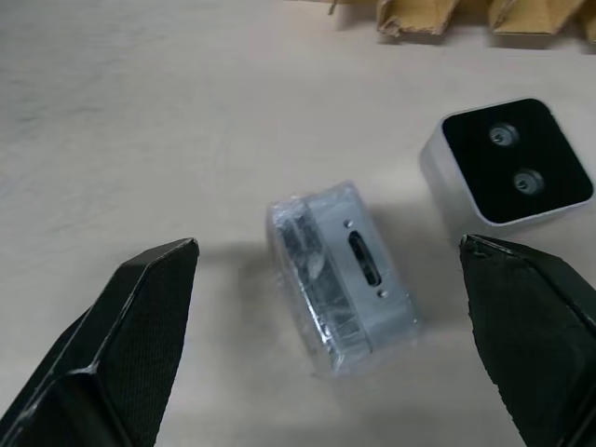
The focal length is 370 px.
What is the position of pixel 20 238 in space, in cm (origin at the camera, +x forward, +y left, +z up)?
(12.9, 9.7, -0.6)

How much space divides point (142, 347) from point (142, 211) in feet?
0.252

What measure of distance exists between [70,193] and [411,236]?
127 millimetres

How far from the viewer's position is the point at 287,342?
4.60 inches

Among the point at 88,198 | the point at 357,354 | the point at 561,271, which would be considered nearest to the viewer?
the point at 561,271

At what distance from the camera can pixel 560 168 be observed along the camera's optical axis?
11.8 centimetres

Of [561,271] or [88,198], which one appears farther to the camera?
[88,198]

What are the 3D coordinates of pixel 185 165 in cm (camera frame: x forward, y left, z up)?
(14.0, 4.1, 2.2)

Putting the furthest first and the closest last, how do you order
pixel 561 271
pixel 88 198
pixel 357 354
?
pixel 88 198 → pixel 357 354 → pixel 561 271

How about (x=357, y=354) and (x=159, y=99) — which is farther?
(x=159, y=99)

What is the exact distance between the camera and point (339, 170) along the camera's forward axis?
0.459 feet

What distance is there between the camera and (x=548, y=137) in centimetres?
12.2

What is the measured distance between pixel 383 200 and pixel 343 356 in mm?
63

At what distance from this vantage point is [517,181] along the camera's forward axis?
4.67 inches

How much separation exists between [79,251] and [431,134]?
0.139 metres

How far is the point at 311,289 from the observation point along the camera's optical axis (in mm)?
102

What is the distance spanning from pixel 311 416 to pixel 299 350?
0.019 meters

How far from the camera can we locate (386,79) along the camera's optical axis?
0.153 meters

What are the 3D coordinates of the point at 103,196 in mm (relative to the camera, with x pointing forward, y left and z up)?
(135, 70, 10)

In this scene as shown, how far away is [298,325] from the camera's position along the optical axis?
0.389 ft

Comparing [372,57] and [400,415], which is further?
[372,57]

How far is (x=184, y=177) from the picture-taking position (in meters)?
0.138

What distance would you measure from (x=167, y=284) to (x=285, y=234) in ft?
0.127
